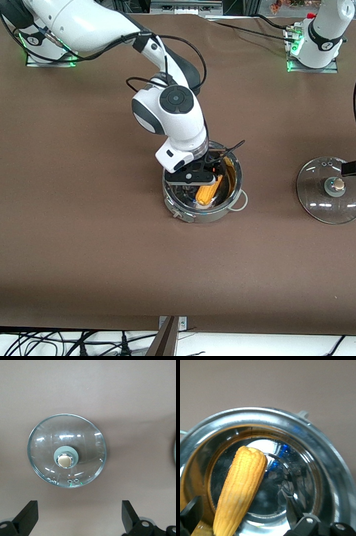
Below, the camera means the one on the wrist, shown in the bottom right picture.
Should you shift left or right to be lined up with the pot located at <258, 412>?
Right.
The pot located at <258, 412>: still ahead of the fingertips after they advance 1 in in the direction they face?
Nope.
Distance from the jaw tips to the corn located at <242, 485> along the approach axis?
1.1 in.
